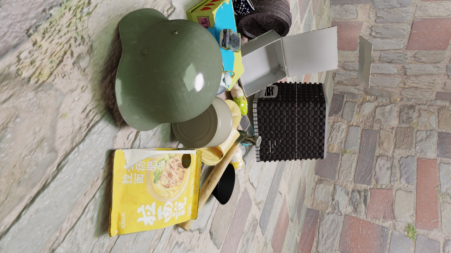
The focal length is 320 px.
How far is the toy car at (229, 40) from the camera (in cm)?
78.7
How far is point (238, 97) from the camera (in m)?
1.015
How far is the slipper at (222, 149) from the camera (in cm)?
89.6
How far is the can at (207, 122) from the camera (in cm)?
75.9
